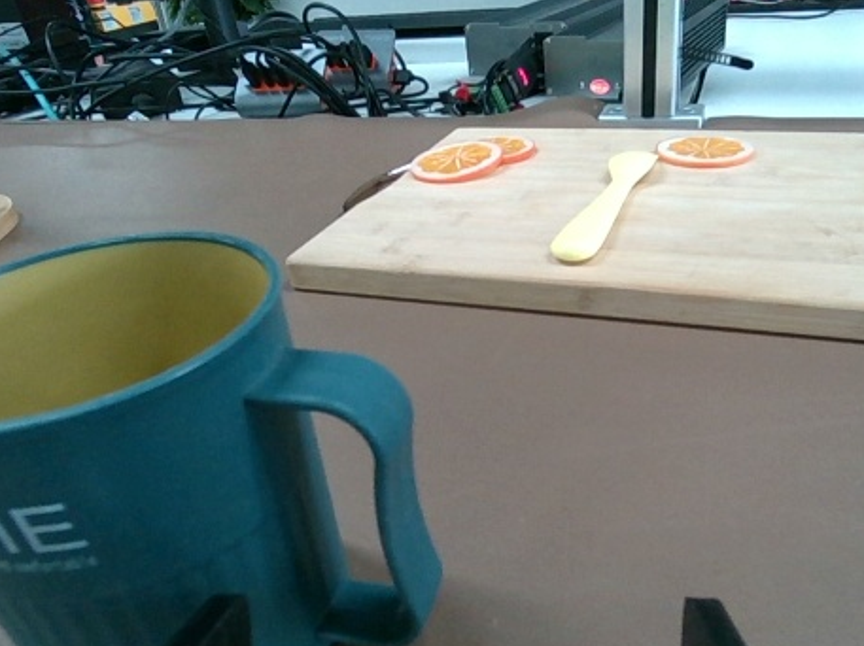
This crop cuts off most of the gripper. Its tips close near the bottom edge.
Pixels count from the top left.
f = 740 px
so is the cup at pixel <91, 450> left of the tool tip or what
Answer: yes
